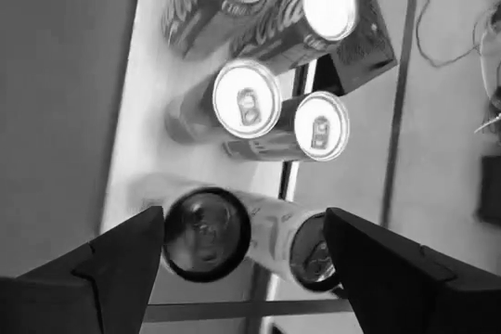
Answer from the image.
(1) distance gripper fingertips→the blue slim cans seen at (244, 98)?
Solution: ~0.117 m
